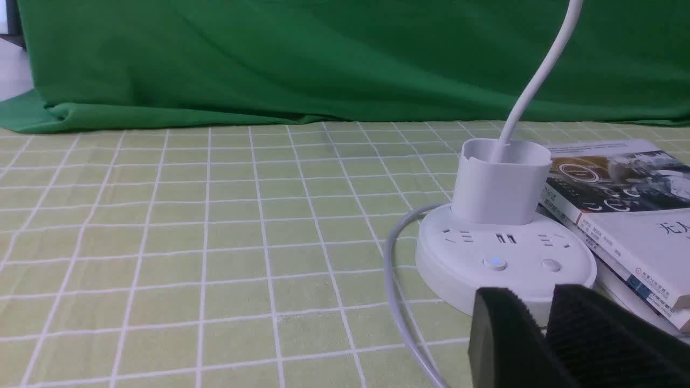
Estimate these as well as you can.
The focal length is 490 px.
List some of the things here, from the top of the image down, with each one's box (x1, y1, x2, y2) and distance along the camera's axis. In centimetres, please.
green cloth: [0, 0, 690, 133]; 56.9 cm
white desk lamp: [384, 0, 596, 388]; 38.4 cm
book: [541, 139, 690, 311]; 44.2 cm
book: [547, 203, 690, 340]; 36.7 cm

